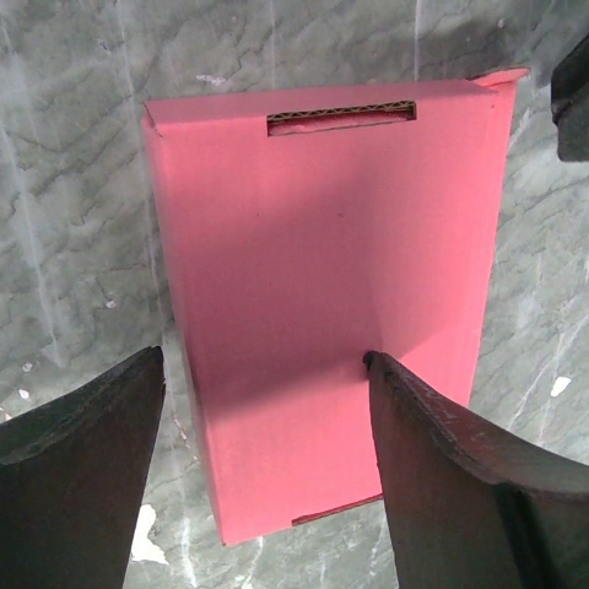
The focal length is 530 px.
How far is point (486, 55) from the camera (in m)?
0.145
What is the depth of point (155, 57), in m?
0.120
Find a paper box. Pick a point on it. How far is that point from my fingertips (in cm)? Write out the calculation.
Where the fingertips would meet: pixel (264, 360), depth ≈ 14.9 cm
Paper box: pixel (328, 184), depth ≈ 12.0 cm
Ahead = object depth - fingertip depth = 12.0 - 14.9 = -2.9 cm
Right of the fingertips ≈ 1.6 cm
Down from the fingertips ≈ -4.3 cm
Straight-line distance = √(ahead² + right² + down²) = √((-2.9)² + 1.6² + (-4.3)²) = 5.4 cm
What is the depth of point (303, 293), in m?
0.131
